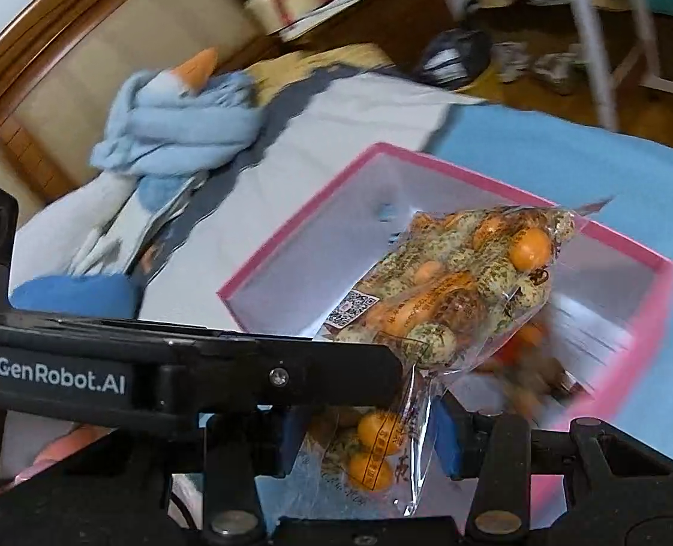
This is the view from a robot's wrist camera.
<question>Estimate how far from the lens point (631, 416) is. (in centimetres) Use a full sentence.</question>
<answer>In this image, the depth of point (631, 416) is roughly 24.3 cm.</answer>
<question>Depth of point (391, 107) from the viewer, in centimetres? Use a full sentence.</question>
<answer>The estimated depth of point (391, 107) from the camera is 65.5 cm.</answer>
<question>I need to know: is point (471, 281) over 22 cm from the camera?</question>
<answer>no</answer>
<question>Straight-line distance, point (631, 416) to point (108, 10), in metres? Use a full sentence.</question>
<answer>Point (108, 10) lies at a distance from point (631, 416) of about 1.291 m.</answer>
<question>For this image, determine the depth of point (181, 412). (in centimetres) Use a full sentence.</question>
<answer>Seen from the camera, point (181, 412) lies at a depth of 8.0 cm.</answer>
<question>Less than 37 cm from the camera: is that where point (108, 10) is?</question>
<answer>no</answer>
